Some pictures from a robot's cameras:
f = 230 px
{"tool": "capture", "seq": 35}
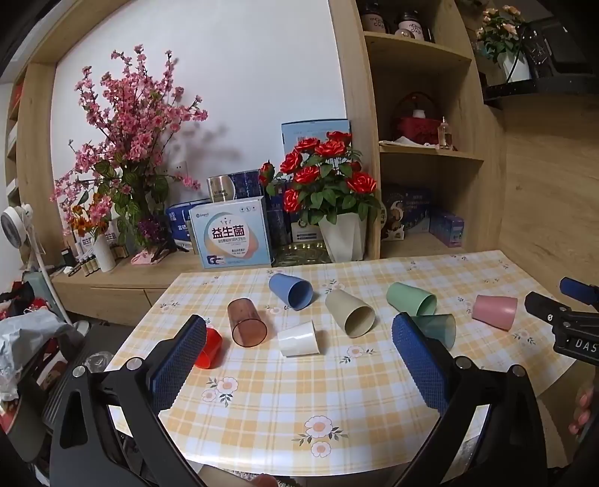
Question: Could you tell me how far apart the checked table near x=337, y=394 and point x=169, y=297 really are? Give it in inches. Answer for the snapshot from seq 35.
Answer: 21.4 inches

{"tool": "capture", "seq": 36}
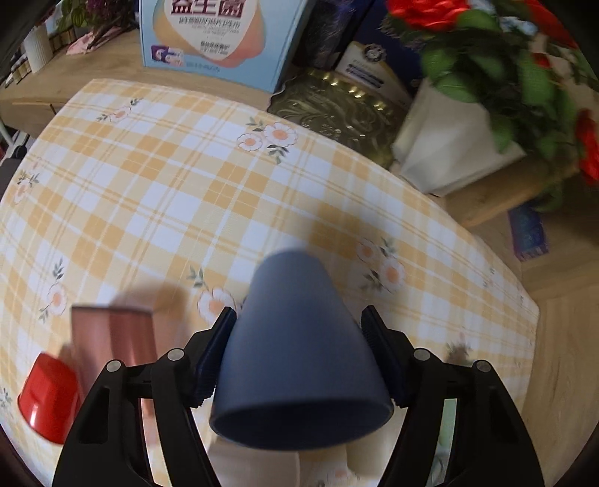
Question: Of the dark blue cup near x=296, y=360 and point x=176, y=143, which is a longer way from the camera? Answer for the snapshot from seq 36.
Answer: point x=176, y=143

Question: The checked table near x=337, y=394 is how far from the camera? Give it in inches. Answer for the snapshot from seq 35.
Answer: 12.0 inches

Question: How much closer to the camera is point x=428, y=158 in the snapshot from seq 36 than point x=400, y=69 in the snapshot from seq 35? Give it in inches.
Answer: 15.9 inches

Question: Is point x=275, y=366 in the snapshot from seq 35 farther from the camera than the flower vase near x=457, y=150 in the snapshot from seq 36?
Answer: yes

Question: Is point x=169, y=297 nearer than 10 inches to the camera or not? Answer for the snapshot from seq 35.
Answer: no

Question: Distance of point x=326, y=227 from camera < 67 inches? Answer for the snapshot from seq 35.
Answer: yes

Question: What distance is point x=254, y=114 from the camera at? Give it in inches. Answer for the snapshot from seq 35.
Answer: 33.9 inches

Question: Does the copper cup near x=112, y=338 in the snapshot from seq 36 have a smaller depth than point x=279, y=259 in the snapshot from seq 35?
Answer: yes

